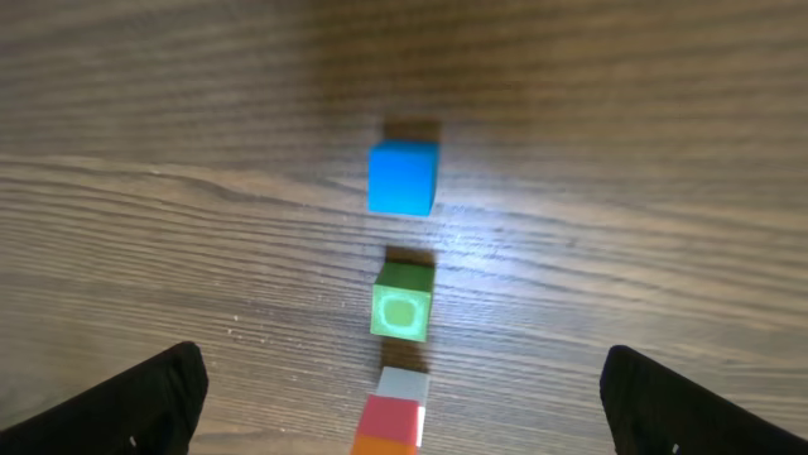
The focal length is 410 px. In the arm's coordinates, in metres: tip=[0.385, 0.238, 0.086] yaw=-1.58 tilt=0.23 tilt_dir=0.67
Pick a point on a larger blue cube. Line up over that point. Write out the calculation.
Larger blue cube: at (402, 183)
Where the gripper would land: (439, 227)
Offset right in the picture: about -0.014 m
Offset up in the picture: about 0.026 m
Picture right, in the arm's axes = (cos(yaw), sin(yaw)) = (cos(-1.58), sin(-1.58)) = (-0.009, -1.000)
Picture up, in the arm's axes = (-sin(yaw), cos(yaw)) = (1.000, -0.009)
Move = offset right * picture right + offset up * picture up = -0.014 * (-0.009, -1.000) + 0.026 * (1.000, -0.009) = (0.026, 0.014) m
Target = tip + move = (0.385, 0.238) + (0.026, 0.014) = (0.411, 0.252) m
Length of the move = sqrt(0.026^2 + 0.014^2) = 0.030 m
Lined up before moving (within 0.02 m)? 0.030 >= 0.02, so no
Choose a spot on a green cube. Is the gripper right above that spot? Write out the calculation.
Green cube: at (402, 288)
Where the gripper would land: (439, 227)
Offset right in the picture: about -0.013 m
Offset up in the picture: about -0.022 m
Picture right, in the arm's axes = (cos(yaw), sin(yaw)) = (cos(-1.58), sin(-1.58)) = (-0.009, -1.000)
Picture up, in the arm's axes = (-sin(yaw), cos(yaw)) = (1.000, -0.009)
Move = offset right * picture right + offset up * picture up = -0.013 * (-0.009, -1.000) + (-0.022) * (1.000, -0.009) = (-0.022, 0.013) m
Target = tip + move = (0.385, 0.238) + (-0.022, 0.013) = (0.363, 0.251) m
Length of the move = sqrt((-0.022)^2 + 0.013^2) = 0.026 m
Lined up (within 0.02 m)? 0.026 >= 0.02, so no
